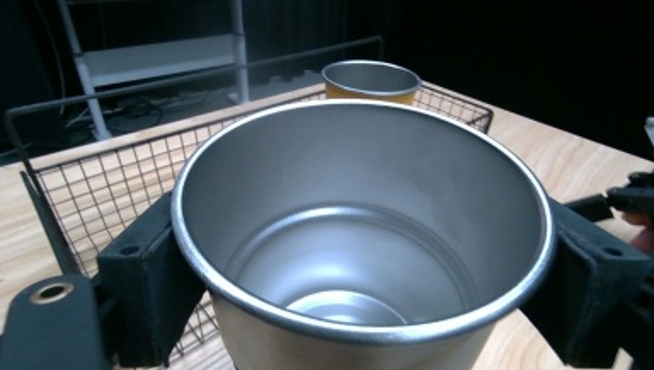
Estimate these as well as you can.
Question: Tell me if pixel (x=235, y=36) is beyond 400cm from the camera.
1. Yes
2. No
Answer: 2. No

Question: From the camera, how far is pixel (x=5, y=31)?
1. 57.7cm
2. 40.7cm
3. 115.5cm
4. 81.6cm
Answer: 3. 115.5cm

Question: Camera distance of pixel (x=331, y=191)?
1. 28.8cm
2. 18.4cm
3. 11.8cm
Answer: 3. 11.8cm

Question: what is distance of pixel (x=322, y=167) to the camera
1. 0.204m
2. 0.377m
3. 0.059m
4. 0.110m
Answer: 4. 0.110m

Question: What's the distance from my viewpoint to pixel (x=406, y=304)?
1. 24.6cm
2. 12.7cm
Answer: 2. 12.7cm

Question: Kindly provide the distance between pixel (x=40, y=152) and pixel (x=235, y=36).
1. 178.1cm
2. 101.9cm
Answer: 2. 101.9cm

